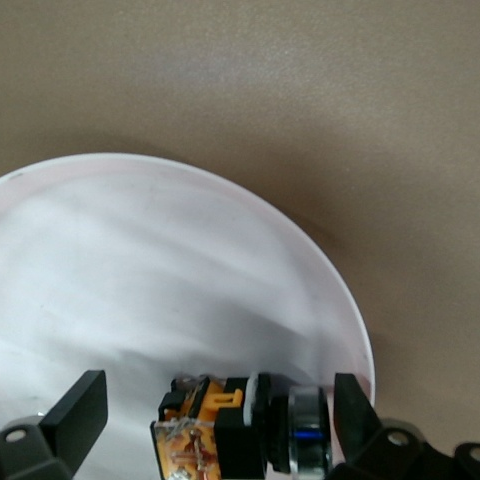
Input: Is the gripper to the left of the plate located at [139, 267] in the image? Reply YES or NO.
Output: NO
